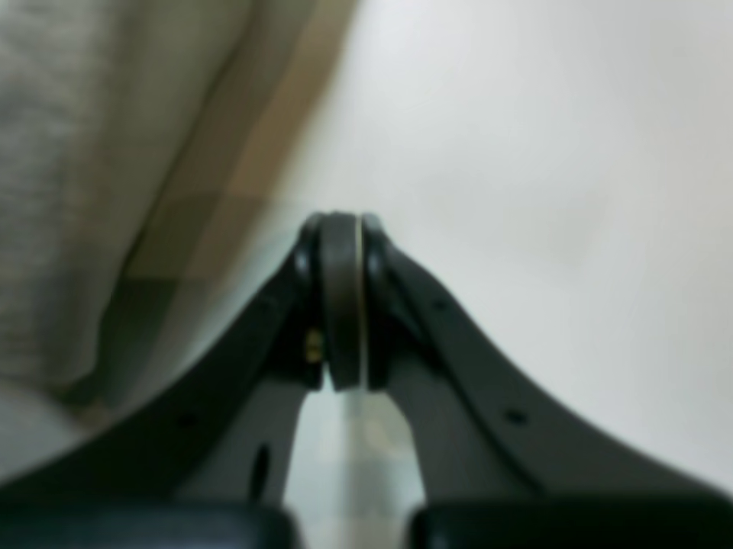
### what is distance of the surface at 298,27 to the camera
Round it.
Looks like 0.12m.

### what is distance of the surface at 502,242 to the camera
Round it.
Looks like 0.12m.

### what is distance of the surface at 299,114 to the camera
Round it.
Looks like 0.12m.

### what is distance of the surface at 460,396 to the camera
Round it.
Looks like 0.06m.

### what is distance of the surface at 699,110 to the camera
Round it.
Looks like 0.11m.

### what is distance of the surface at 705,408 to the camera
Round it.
Looks like 0.11m.

